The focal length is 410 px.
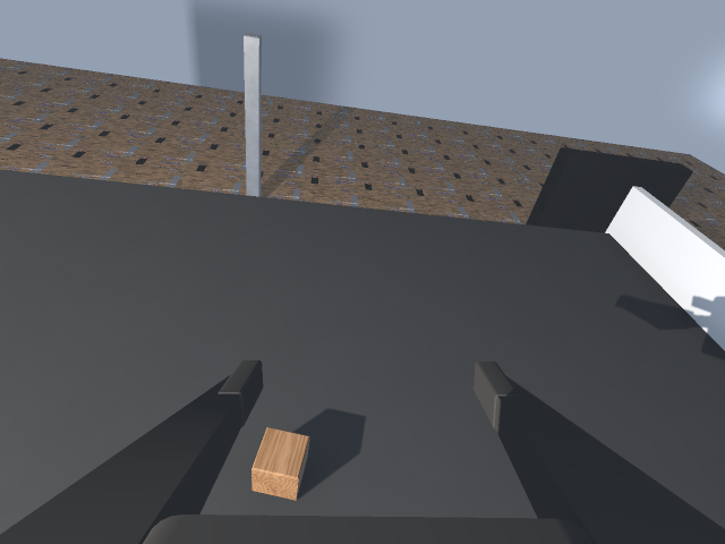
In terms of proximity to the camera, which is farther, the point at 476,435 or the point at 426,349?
the point at 426,349

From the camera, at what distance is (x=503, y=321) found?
61.6 centimetres

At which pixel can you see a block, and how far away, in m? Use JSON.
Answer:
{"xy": [280, 464], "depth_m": 0.356}

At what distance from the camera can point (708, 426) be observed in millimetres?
515

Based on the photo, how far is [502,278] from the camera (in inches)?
27.76

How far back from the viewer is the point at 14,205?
0.66 metres

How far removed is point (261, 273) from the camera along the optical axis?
0.62 m

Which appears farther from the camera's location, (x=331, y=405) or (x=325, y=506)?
(x=331, y=405)

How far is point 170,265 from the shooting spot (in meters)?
0.60

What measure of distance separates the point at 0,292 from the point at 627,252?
1.05m

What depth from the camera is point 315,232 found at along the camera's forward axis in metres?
0.73

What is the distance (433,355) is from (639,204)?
59.8 cm

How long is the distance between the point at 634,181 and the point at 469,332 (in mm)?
1843

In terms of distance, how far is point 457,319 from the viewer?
0.60m

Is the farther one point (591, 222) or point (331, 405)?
point (591, 222)

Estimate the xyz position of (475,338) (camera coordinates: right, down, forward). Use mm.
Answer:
(158, 93, 577)

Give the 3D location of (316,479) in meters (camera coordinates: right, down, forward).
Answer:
(-0.043, 0.197, 0.391)

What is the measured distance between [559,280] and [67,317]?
738 mm
